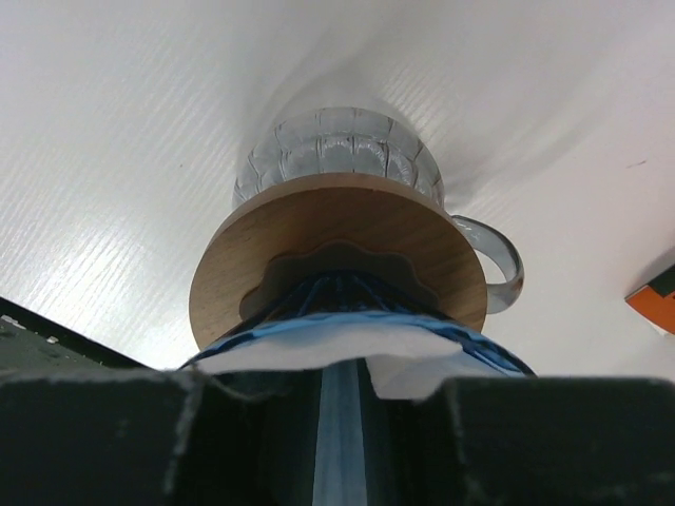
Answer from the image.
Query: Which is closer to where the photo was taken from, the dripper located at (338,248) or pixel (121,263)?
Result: The dripper located at (338,248).
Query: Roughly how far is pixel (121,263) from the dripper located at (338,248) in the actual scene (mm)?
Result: 177 millimeters.
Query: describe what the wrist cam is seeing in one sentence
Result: A blue dripper with a wooden collar and a white paper filter sits on a clear glass vessel with a handle on a white surface, with dark gripper fingers in the foreground.
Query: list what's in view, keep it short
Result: dripper with wooden collar, paper filter, clear glass vessel with handle, gripper fingers, white surface, orange and green object, dark object at lower left
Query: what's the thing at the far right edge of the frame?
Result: part of an orange and dark green object
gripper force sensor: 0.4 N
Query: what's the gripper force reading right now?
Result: The gripper force sensor reads 0.4 N.
